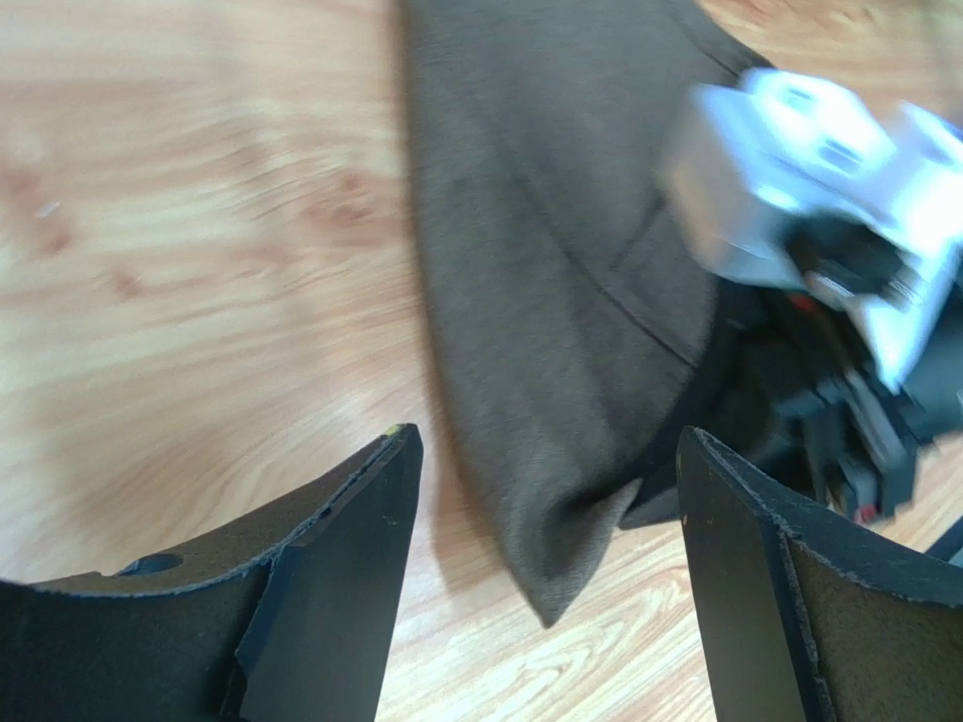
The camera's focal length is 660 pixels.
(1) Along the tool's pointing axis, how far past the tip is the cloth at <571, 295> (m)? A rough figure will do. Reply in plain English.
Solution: In the gripper's forward direction, the gap from the tips to the cloth at <571, 295> measures 0.12 m.
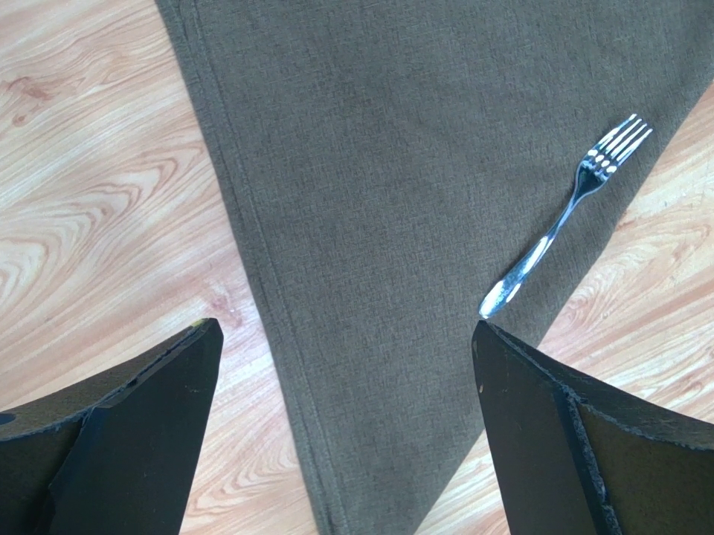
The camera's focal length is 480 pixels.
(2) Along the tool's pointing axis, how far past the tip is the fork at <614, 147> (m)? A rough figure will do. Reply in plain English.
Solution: In the gripper's forward direction, the gap from the tips to the fork at <614, 147> measures 0.20 m.
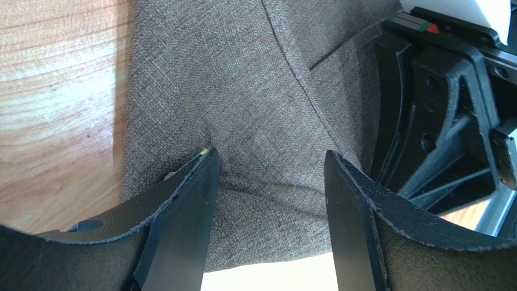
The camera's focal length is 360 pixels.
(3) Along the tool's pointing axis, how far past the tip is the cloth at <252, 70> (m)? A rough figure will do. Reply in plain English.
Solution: In the gripper's forward direction, the gap from the tips to the cloth at <252, 70> measures 0.05 m.
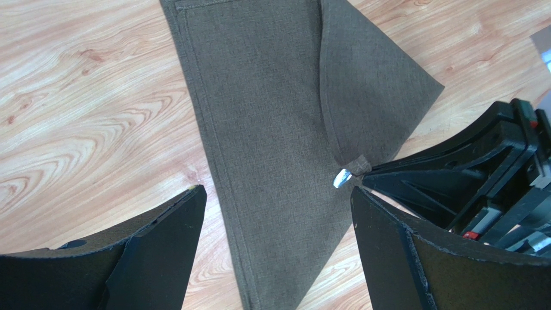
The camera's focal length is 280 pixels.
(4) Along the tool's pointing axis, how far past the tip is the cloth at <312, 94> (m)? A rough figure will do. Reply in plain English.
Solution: In the gripper's forward direction, the gap from the tips to the cloth at <312, 94> measures 0.21 m.
